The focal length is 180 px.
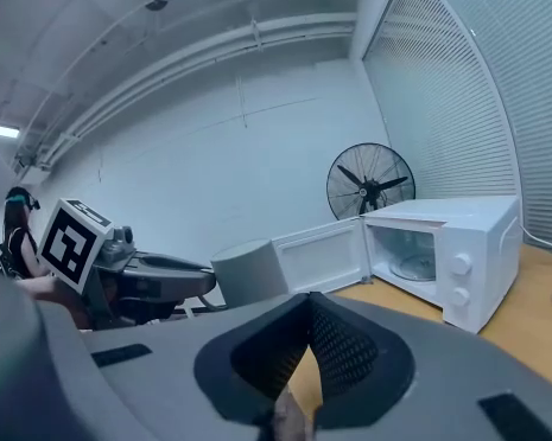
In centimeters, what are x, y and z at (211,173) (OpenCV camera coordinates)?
(-71.3, -50.2, 192.8)

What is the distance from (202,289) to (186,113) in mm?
2439

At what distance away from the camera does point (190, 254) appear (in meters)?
2.050

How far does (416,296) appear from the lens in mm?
423

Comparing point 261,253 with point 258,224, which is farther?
point 258,224

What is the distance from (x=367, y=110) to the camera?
4.994ft

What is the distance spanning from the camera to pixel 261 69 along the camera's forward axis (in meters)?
1.733

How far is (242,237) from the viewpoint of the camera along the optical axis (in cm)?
192.2

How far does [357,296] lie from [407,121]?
1.317m

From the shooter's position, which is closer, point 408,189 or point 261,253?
point 261,253

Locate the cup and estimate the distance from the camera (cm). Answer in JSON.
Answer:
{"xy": [249, 272], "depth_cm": 20.0}

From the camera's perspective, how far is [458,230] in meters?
0.228

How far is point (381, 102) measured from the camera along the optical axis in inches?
49.93

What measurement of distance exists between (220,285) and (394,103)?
1693 mm

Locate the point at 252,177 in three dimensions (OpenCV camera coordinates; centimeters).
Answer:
(-25.3, -44.6, 184.8)

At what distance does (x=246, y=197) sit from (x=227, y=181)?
273mm

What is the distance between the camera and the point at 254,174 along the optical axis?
184.1 centimetres
